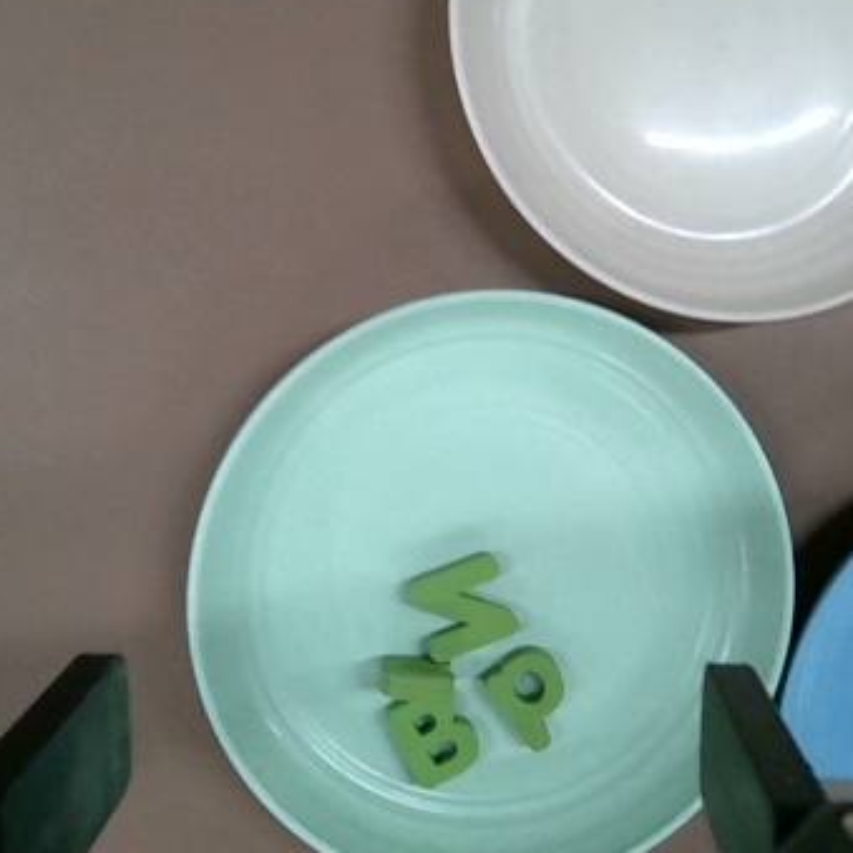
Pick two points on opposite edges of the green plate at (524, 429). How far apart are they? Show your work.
Real size: about 19.6 cm
Edges: (321, 848), (651, 333)
Size in the image = sqrt((651 - 321)^2 + (848 - 333)^2) = 612 px
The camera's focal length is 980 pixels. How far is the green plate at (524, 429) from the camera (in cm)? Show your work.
Distance = focal length * real size / size in the image = 980 * 19.6 / 612 = 31.4 cm
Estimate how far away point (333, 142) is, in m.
0.332
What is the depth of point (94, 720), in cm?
13.7
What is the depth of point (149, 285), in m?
0.325
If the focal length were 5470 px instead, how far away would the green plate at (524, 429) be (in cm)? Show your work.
Distance = focal length * real size / size in the image = 5470 * 19.6 / 612 = 175.2 cm
